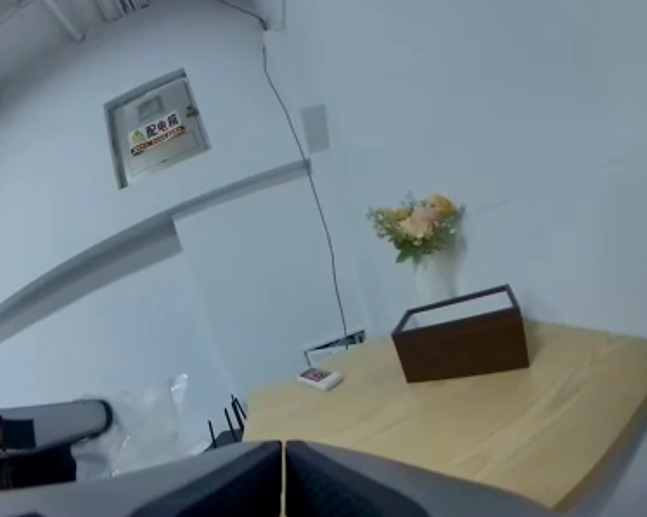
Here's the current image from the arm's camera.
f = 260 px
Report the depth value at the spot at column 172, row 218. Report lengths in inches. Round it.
42 in
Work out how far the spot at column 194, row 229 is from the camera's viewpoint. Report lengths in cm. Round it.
107 cm
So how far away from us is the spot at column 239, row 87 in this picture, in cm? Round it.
116 cm
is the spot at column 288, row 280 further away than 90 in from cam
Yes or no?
no
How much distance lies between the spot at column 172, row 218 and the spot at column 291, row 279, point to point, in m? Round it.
0.61 m
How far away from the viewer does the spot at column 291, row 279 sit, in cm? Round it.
112 cm
